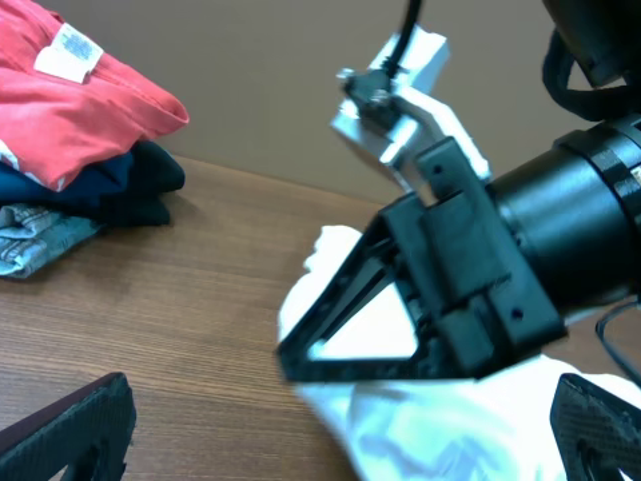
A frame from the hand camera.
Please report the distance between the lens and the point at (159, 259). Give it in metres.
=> 0.398 m
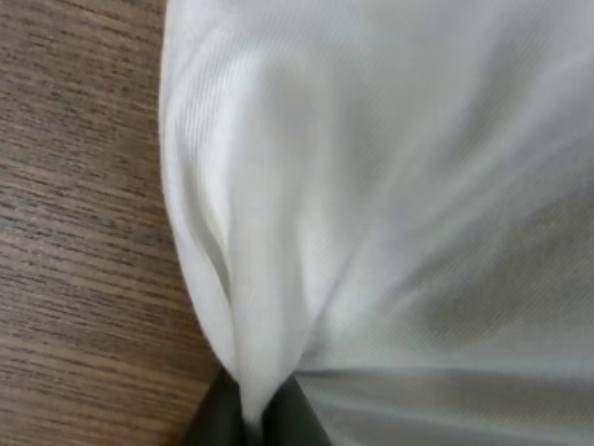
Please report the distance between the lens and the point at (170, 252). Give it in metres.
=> 0.085 m
